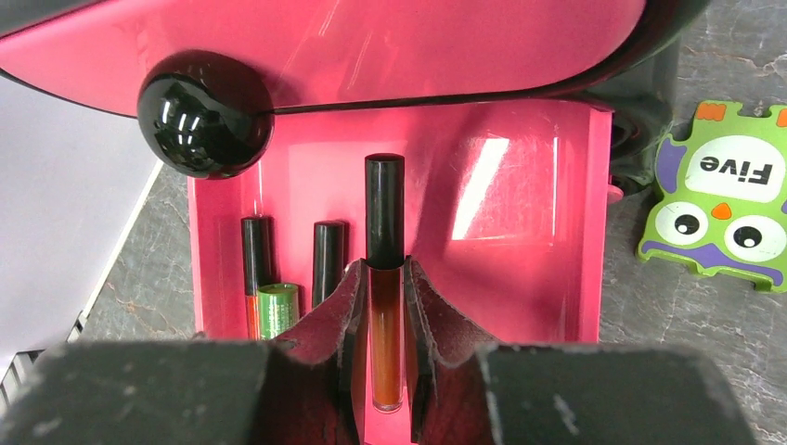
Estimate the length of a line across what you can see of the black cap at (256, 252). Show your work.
Real span ~ 3.5 cm
Opposite edges: (255, 217), (258, 287)
Apparent span = sqrt((258 - 255)**2 + (287 - 217)**2) = 70 px
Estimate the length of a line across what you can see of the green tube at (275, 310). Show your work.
Real span ~ 1.8 cm
Opposite edges: (259, 312), (298, 309)
Apparent span = sqrt((298 - 259)**2 + (312 - 309)**2) = 39 px
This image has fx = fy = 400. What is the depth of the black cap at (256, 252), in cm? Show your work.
Depth = focal length * real span / apparent span = 400 * 3.5 / 70 = 20.0 cm
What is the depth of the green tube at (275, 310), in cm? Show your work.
Depth = focal length * real span / apparent span = 400 * 1.8 / 39 = 18.5 cm
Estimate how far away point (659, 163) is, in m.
0.166
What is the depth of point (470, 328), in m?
0.085
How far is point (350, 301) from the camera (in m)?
0.102
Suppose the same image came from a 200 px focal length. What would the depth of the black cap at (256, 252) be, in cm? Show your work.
Depth = focal length * real span / apparent span = 200 * 3.5 / 70 = 10.0 cm
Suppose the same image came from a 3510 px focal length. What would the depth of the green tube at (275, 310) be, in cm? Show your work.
Depth = focal length * real span / apparent span = 3510 * 1.8 / 39 = 162.0 cm
